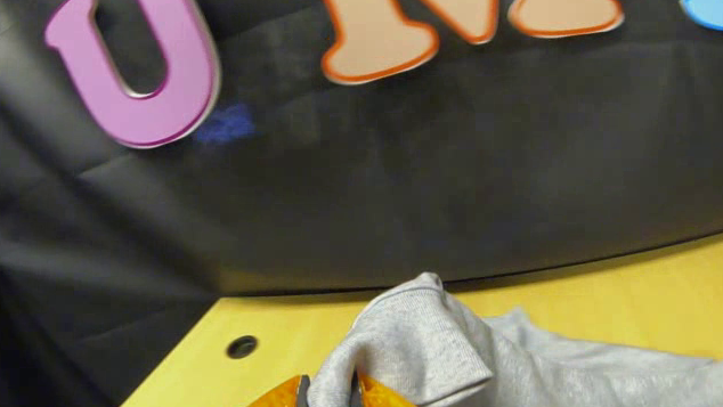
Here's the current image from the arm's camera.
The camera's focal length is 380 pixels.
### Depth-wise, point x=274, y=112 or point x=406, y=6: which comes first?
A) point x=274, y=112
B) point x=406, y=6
B

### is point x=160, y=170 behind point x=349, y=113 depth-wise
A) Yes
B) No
A

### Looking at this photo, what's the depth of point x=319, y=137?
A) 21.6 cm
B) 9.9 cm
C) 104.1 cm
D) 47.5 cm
D

